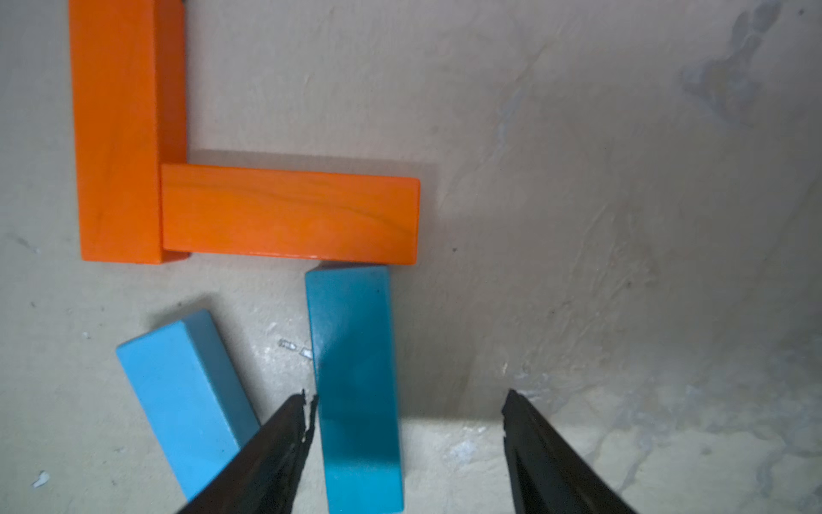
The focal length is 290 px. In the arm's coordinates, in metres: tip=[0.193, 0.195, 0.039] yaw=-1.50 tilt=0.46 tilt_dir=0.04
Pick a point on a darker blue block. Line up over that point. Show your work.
Darker blue block: at (356, 382)
Going straight down, the gripper lands at: (407, 383)
Offset right in the image ~ -0.019 m
Offset up in the image ~ 0.007 m
Image right, in the arm's axes = (cos(yaw), sin(yaw)) = (cos(-1.50), sin(-1.50)) = (0.071, -0.997)
Image up, in the arm's axes = (-sin(yaw), cos(yaw)) = (0.997, 0.071)
Move = offset right * image right + offset up * image up = -0.019 * (0.071, -0.997) + 0.007 * (0.997, 0.071) = (0.006, 0.019) m
New position = tip + move = (0.193, 0.195) + (0.006, 0.019) = (0.199, 0.214) m
Distance to move = sqrt(0.006**2 + 0.019**2) = 0.01992 m
Lined up before the move (within 0.02 m)? 0.01992 < 0.02, so yes
